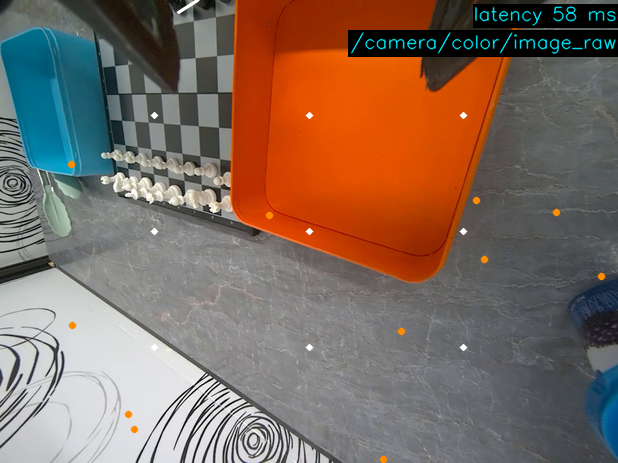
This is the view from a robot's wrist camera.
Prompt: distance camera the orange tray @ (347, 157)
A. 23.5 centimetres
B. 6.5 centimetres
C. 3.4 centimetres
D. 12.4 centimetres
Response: A. 23.5 centimetres

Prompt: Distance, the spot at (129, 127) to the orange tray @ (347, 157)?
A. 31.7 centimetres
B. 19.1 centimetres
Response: A. 31.7 centimetres

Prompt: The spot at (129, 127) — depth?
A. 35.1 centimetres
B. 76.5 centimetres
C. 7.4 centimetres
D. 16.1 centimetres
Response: A. 35.1 centimetres

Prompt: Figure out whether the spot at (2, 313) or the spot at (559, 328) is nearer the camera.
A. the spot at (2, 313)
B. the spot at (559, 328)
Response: B. the spot at (559, 328)

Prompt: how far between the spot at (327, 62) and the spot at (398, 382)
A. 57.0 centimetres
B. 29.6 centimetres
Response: B. 29.6 centimetres

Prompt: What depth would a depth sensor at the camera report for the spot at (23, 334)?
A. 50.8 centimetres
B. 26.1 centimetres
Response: A. 50.8 centimetres

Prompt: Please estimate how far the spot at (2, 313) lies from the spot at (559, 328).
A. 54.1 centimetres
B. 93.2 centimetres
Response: B. 93.2 centimetres

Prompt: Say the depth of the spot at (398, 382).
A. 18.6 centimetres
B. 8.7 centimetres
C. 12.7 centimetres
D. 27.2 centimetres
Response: D. 27.2 centimetres

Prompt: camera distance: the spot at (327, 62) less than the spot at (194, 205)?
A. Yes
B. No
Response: A. Yes

